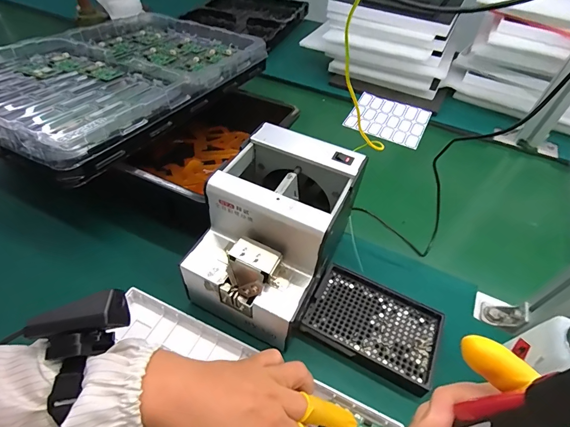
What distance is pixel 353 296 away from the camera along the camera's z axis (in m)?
0.39

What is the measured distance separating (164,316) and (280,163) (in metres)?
0.21

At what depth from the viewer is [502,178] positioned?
0.77m

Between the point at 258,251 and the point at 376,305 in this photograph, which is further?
the point at 376,305

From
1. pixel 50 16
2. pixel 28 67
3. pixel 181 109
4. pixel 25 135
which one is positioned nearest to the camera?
pixel 25 135

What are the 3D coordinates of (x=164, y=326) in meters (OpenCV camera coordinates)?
(-0.132, 0.124, 0.357)

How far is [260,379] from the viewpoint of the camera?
0.901 feet

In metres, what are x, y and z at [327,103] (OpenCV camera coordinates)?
(0.099, -0.258, 0.778)

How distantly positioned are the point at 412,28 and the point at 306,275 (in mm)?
639

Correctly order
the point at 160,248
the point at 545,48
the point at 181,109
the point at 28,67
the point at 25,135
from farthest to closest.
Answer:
1. the point at 545,48
2. the point at 28,67
3. the point at 181,109
4. the point at 160,248
5. the point at 25,135

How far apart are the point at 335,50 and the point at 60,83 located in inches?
23.83

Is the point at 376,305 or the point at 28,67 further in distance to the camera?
the point at 28,67

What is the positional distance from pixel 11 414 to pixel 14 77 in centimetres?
55.6

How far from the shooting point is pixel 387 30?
0.72 m

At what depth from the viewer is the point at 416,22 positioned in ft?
2.29

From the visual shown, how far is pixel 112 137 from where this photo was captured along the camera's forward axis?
40.6cm

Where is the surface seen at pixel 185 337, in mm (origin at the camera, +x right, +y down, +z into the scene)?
(-107, 133, 349)

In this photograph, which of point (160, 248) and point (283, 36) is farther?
point (283, 36)

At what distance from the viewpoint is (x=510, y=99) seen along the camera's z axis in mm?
741

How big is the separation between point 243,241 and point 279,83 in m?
0.59

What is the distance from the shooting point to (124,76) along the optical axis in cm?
57.6

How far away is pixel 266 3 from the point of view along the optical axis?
1311mm

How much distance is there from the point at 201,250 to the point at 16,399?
6.98 inches
